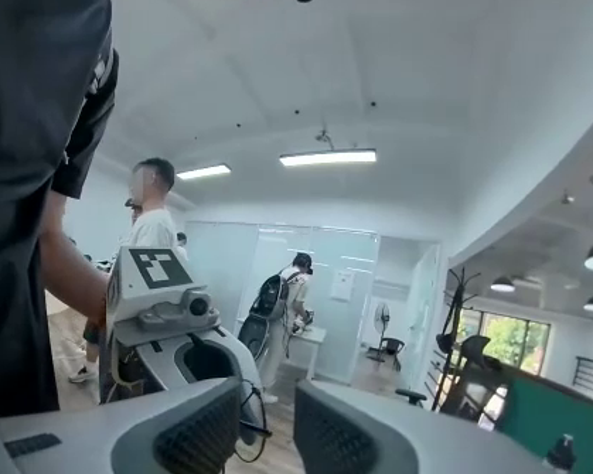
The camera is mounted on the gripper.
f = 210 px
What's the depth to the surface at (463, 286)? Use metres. 1.74 m
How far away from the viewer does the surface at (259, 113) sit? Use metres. 3.10 m
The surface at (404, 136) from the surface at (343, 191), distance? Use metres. 1.26 m
